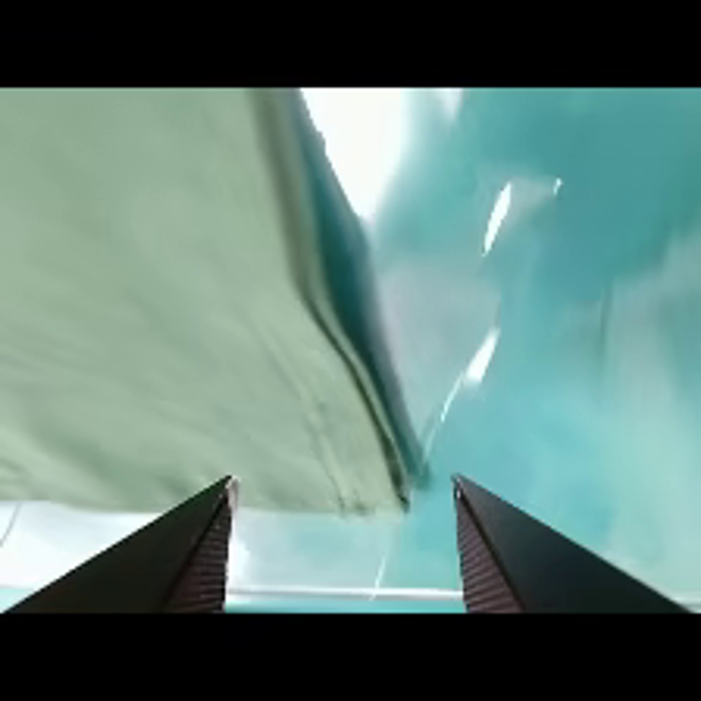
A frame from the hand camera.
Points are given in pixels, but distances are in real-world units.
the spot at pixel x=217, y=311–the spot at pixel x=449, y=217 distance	3.2 inches.
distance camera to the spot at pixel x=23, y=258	9.2 inches.
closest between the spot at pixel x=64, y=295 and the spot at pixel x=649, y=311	The spot at pixel x=649, y=311.
